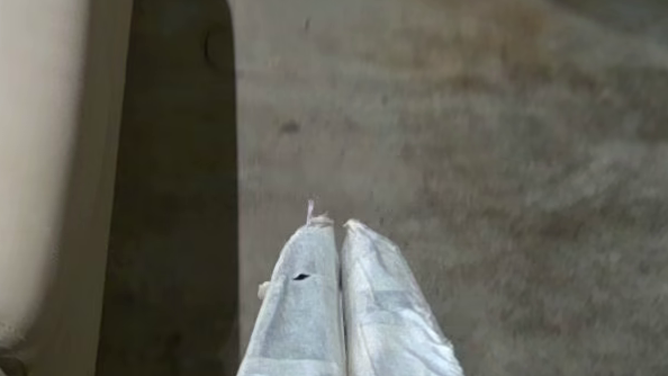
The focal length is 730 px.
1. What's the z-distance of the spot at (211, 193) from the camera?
roughly 0.868 meters
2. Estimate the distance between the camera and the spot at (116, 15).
roughly 0.598 meters
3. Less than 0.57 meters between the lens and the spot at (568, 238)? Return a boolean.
false
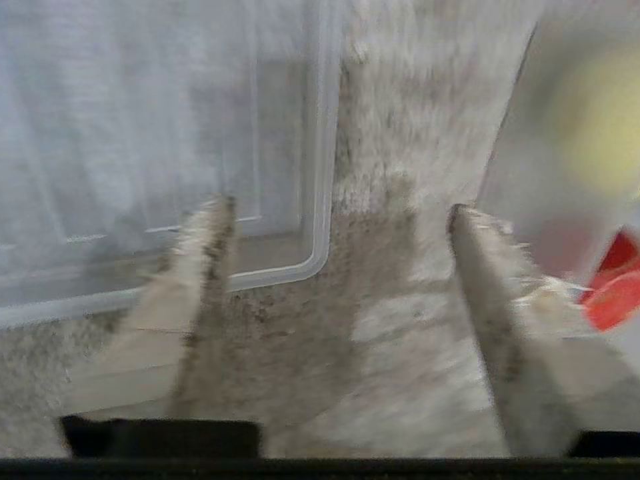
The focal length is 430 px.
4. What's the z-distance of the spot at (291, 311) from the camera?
roughly 0.231 meters
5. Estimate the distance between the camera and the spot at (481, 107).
roughly 0.198 meters
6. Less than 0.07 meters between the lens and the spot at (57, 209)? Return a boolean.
false
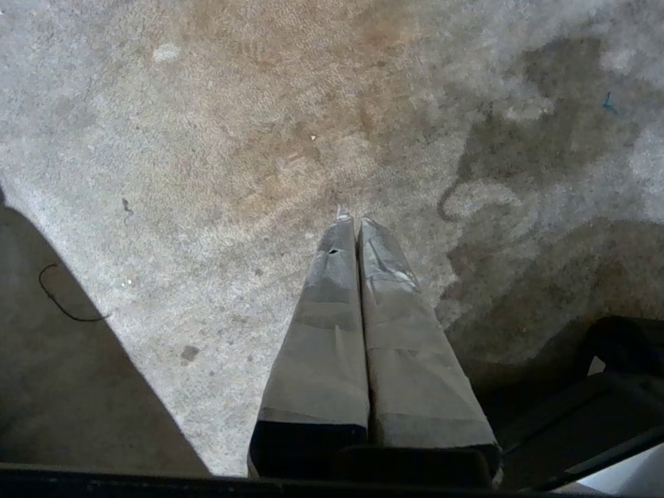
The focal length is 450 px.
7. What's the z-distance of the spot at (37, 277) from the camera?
roughly 0.508 meters
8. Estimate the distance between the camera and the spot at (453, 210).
roughly 0.495 meters
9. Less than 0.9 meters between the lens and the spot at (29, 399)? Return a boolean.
true
